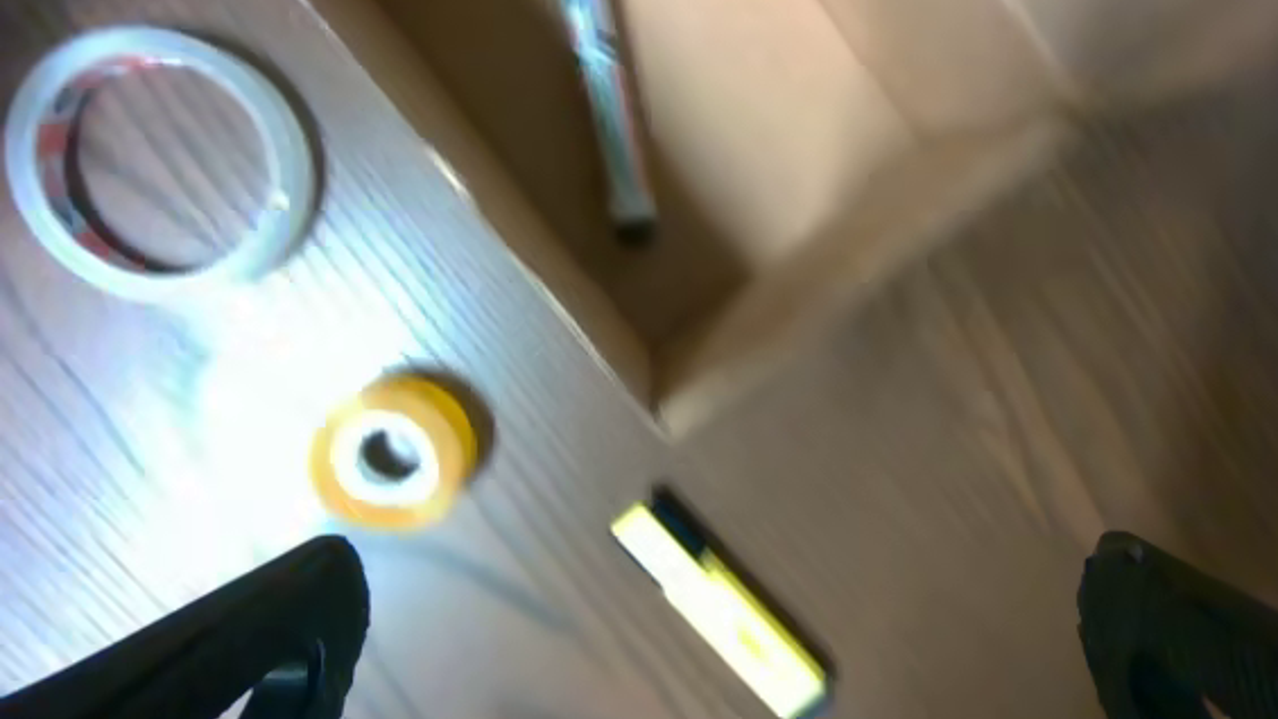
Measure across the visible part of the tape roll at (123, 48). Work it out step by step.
True size ≈ 9.1 cm
Opposite edges: (128, 27), (189, 292)
Size in the image = √((189 − 128)² + (292 − 27)²) = 272 px
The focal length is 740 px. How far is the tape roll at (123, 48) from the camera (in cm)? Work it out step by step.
Distance = focal length × true size ÷ size in the image = 740 × 9.1 ÷ 272 = 24.8 cm
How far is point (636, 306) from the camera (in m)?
0.281
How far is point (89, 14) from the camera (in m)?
0.252
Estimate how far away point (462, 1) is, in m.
0.261
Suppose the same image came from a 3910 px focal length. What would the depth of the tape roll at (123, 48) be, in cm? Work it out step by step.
Distance = focal length × true size ÷ size in the image = 3910 × 9.1 ÷ 272 = 130.8 cm
